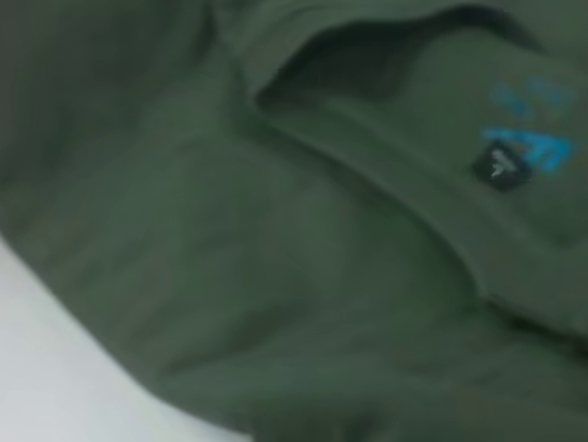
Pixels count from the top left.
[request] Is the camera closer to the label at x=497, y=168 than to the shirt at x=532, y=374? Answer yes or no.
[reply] No.
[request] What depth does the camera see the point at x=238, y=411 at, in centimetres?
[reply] 29.7
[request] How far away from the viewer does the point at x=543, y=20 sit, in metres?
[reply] 0.382
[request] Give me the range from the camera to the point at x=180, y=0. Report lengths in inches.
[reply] 17.0
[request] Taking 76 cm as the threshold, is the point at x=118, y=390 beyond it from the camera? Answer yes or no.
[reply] No.
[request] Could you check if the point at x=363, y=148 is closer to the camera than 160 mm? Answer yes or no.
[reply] No.
